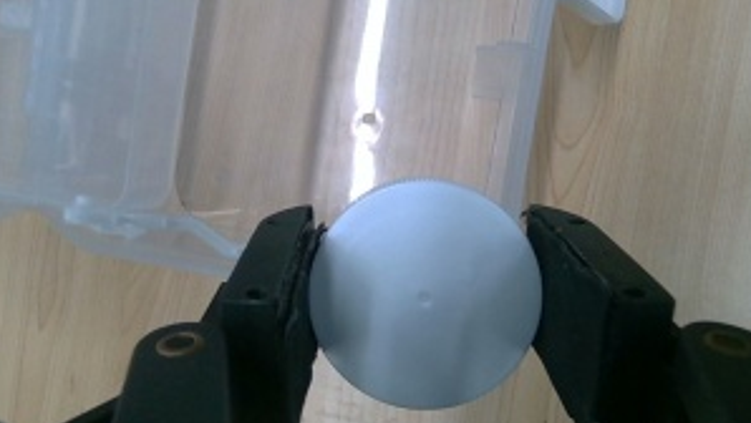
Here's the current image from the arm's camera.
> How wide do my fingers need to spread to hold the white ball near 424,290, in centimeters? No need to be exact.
The white ball near 424,290 is roughly 4 centimeters across.
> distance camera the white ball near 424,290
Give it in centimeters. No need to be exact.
Seen from the camera, the white ball near 424,290 lies at a depth of 9 centimeters.
